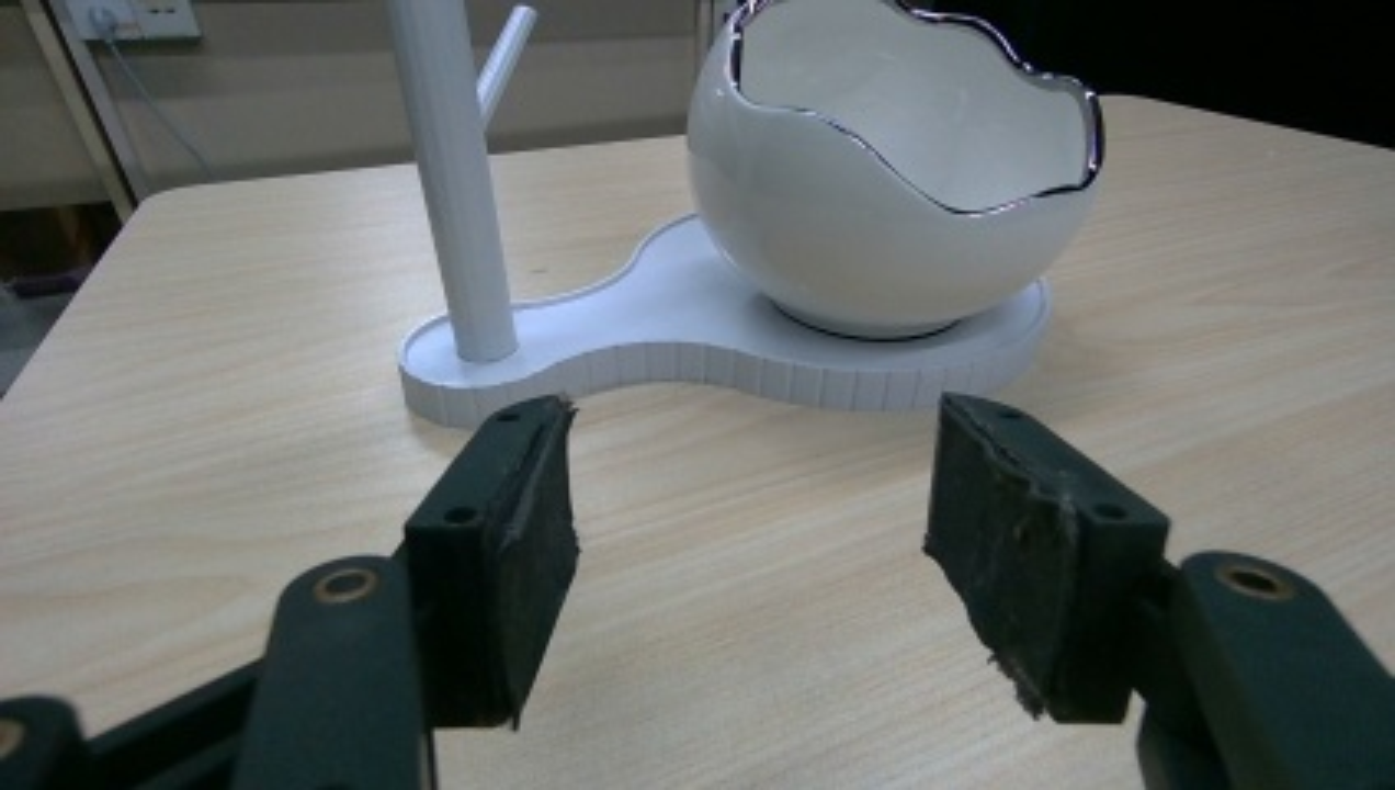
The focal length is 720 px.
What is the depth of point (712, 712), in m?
0.145
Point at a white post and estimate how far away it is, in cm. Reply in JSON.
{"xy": [432, 54], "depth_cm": 18.3}
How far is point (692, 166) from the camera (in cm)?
23.4
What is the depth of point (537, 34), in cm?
144.1
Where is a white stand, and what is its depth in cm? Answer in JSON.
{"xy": [669, 320], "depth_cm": 25.4}
